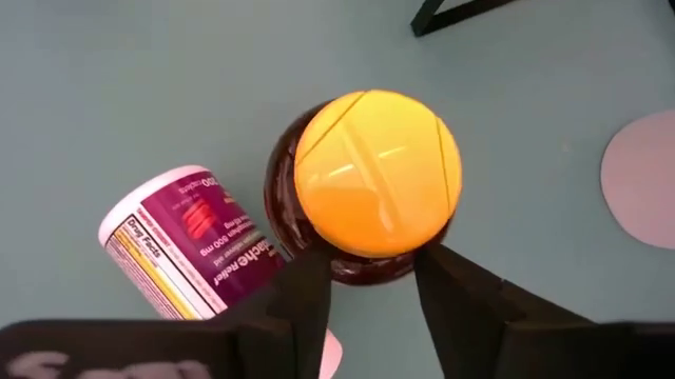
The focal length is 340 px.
1. Quick one: left or right to line the gripper up with the purple label at pixel (190, 253)?
Left.
2. As seen in the frame, should the yellow cap at pixel (377, 173) be carried up or down to reach the purple label at pixel (190, 253)?
Down.
3. Imagine someone sliding the yellow cap at pixel (377, 173) over to the purple label at pixel (190, 253). Right or left, in the image?
Left.
4. What depth direction, closer to the camera or farther from it, takes the purple label at pixel (190, 253) to the yellow cap at pixel (377, 173)?
Closer.
